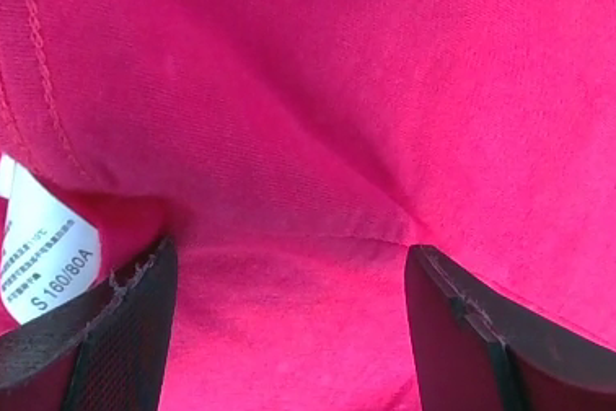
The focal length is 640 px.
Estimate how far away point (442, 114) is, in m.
0.157
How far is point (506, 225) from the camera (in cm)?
17.5
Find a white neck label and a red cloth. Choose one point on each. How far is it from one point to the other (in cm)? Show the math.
White neck label: at (52, 248), depth ≈ 12.8 cm
Red cloth: at (287, 28), depth ≈ 14.0 cm
Offset across the image ≈ 6.6 cm
Depth offset = 14.0 - 12.8 = 1.2 cm
Total distance = √(offset across the image² + depth offset²) = √(6.6² + 1.2²) = 6.7 cm
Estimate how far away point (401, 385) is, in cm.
18.4
